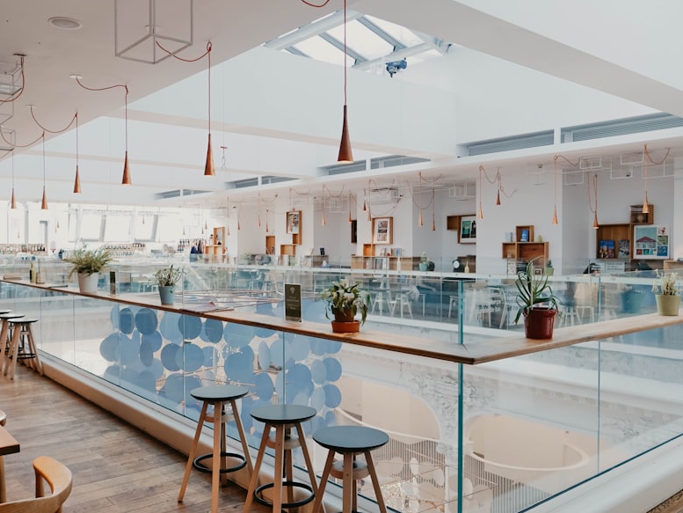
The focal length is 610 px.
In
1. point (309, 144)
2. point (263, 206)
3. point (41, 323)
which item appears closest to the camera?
point (41, 323)

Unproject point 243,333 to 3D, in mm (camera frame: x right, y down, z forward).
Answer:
(-679, 525, 4189)

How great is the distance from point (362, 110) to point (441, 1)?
19.0 feet

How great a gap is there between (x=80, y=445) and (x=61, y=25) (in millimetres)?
3031

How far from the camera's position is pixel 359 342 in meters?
3.16

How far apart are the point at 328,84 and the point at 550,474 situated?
7731 millimetres

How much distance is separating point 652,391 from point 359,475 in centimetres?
286

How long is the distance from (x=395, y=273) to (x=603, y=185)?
7.22 metres

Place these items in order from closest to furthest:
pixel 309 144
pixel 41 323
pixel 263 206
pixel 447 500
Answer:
pixel 447 500 → pixel 41 323 → pixel 309 144 → pixel 263 206

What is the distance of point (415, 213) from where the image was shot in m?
16.8

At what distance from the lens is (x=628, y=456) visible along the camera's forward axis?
12.9 feet

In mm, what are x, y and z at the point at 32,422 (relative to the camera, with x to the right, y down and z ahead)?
(-2657, 1427, 5129)

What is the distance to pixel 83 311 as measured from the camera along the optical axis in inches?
254

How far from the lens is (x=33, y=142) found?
8.39m

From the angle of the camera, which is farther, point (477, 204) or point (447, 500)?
point (477, 204)

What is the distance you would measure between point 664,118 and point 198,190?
42.6 feet

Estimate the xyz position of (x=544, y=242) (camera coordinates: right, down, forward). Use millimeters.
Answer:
(4318, -303, 13384)

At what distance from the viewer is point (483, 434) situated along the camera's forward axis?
126 inches

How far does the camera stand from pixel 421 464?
321 cm

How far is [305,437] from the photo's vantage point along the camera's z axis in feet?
11.6

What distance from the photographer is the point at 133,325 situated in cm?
546

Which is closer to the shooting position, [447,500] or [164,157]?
[447,500]

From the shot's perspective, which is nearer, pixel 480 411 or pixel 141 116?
pixel 480 411
